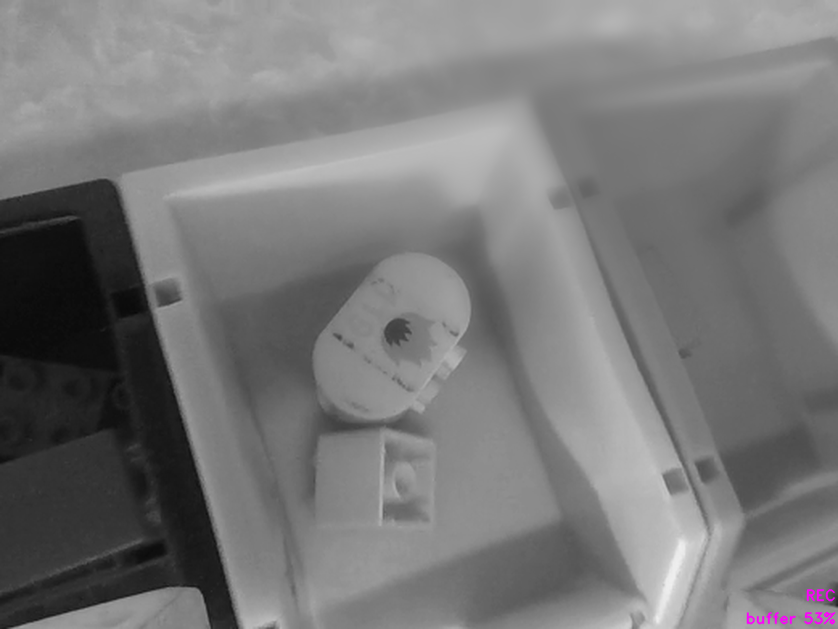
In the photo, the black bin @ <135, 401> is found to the left of the gripper.
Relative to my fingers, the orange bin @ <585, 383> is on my right.
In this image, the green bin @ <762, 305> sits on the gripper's right.
